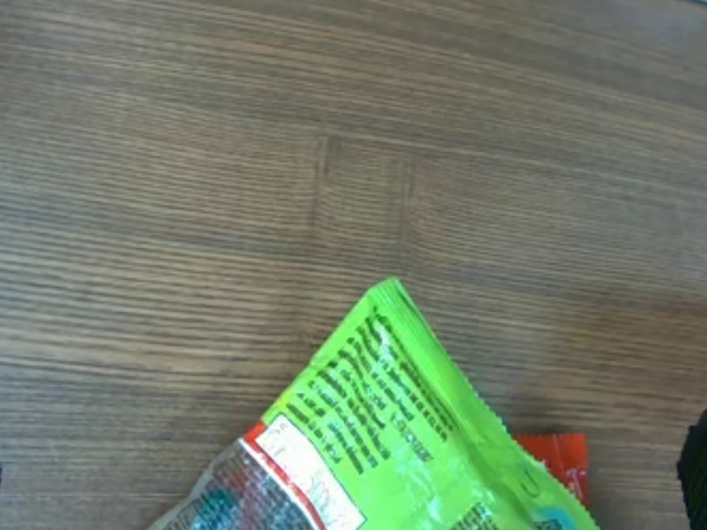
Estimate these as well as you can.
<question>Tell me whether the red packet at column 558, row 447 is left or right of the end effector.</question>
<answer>right</answer>
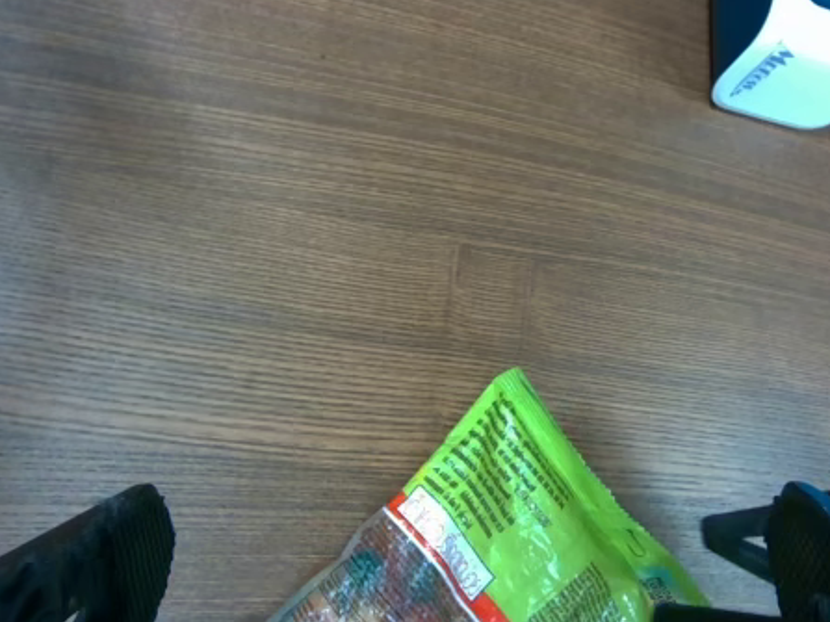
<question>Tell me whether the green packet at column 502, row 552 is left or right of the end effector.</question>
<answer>right</answer>
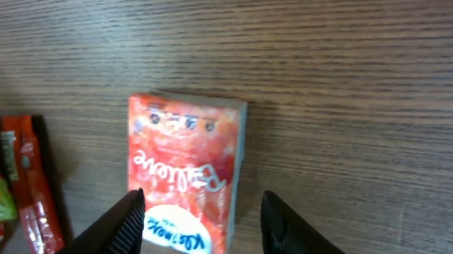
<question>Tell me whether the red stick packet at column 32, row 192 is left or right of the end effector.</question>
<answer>left</answer>
